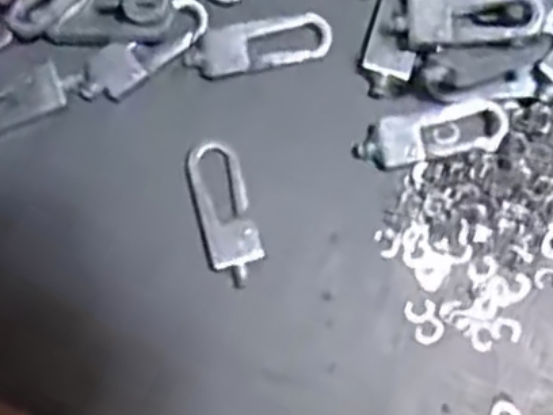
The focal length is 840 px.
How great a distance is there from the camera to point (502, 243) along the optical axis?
24.1 centimetres

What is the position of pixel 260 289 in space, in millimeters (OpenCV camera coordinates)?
(-4, 23, 245)

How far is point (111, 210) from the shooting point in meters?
0.251

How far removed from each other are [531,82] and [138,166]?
11.9cm

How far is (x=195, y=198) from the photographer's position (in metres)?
0.248

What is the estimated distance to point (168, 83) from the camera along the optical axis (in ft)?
0.842

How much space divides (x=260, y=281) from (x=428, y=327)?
0.164ft

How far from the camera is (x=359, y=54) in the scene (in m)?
0.254

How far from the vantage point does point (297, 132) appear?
252mm

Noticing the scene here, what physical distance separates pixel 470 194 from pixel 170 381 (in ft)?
0.332

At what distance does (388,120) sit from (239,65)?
4.8 centimetres

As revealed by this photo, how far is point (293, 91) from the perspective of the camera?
254 mm

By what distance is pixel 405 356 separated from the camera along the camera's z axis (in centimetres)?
24.0

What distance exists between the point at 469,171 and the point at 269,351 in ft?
0.255

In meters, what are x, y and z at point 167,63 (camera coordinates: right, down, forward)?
(-0.033, -0.044, 0.257)

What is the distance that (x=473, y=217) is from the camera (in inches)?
9.52

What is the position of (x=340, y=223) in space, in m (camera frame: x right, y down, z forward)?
(0.019, 0.004, 0.246)
